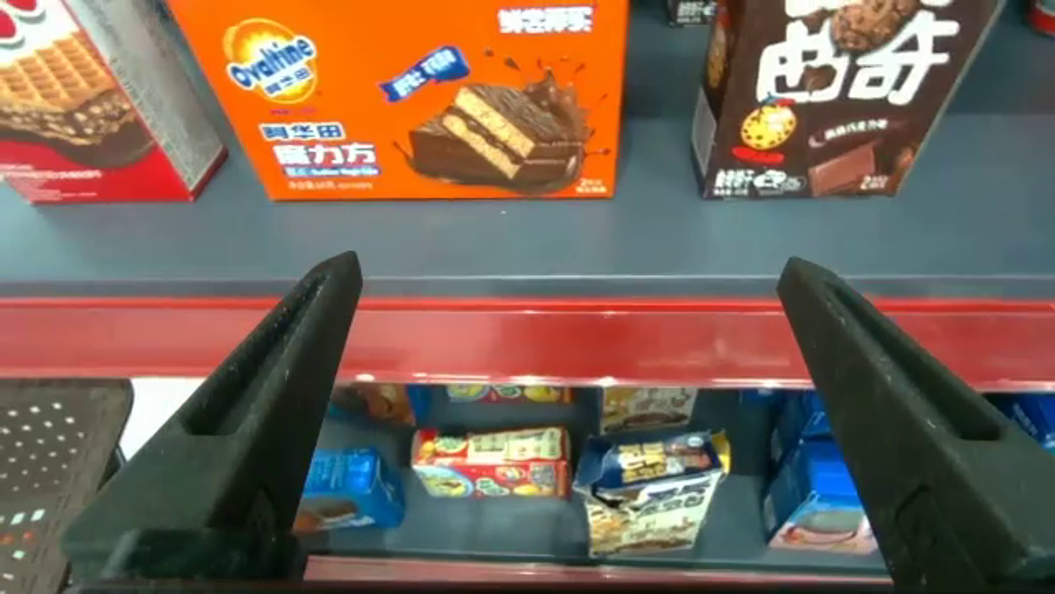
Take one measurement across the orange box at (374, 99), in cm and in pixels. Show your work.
True size ≈ 16.7 cm
Endpoints: (220, 99), (620, 99)
Size in the image = 620 - 220 = 400 px
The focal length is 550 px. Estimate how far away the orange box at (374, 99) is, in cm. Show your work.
Distance from the camera = focal length × true size / size in the image = 550 × 16.7 / 400 = 23.0 cm
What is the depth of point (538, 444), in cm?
49.5
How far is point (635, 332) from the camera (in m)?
0.226
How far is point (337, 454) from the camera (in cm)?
47.5
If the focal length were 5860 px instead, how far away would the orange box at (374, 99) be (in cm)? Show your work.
Distance from the camera = focal length × true size / size in the image = 5860 × 16.7 / 400 = 244.7 cm
